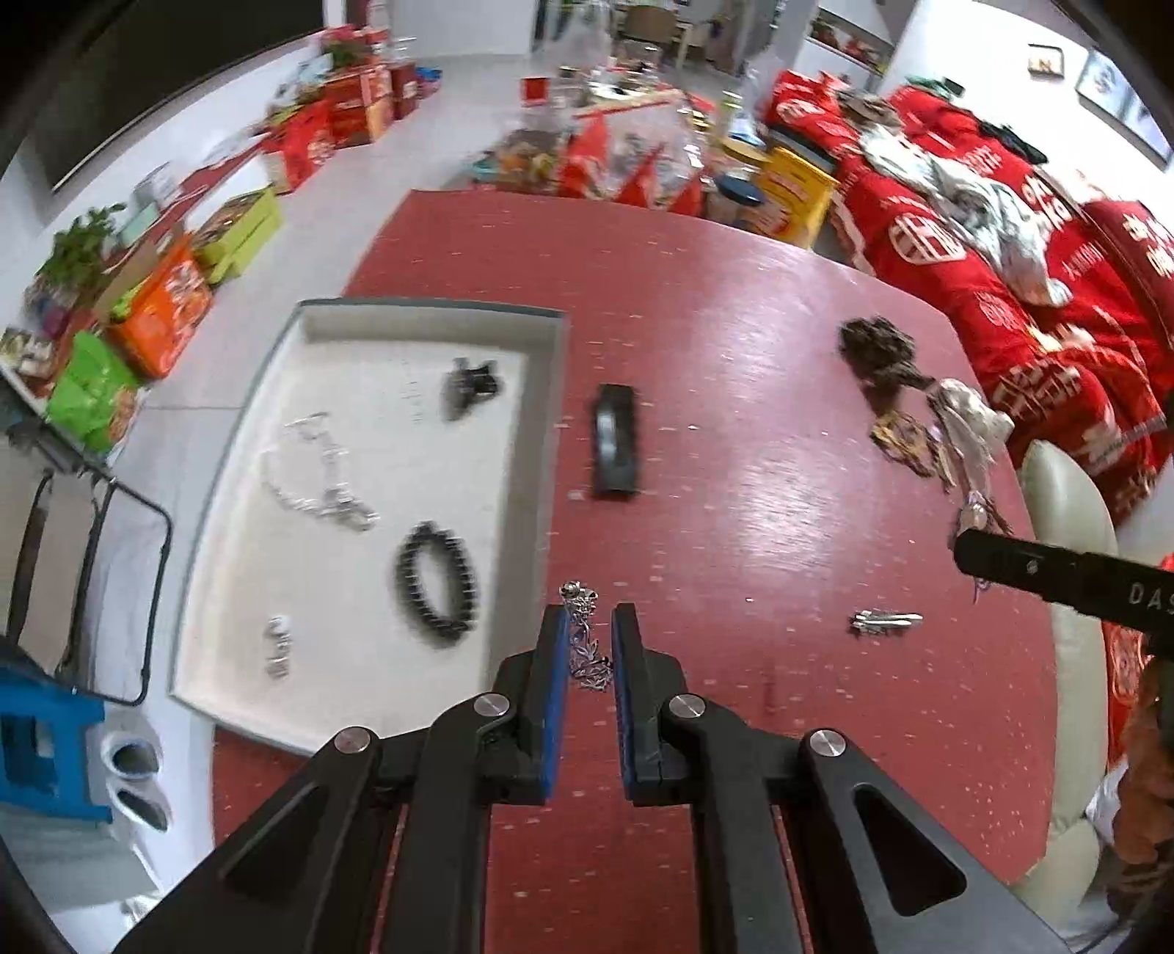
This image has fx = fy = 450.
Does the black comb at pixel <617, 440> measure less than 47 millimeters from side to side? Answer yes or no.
yes
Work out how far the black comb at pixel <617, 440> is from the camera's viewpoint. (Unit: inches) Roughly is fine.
11
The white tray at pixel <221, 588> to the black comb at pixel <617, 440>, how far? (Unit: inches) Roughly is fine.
11
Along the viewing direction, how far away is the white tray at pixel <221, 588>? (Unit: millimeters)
208
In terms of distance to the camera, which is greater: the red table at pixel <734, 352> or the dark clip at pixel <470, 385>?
red table
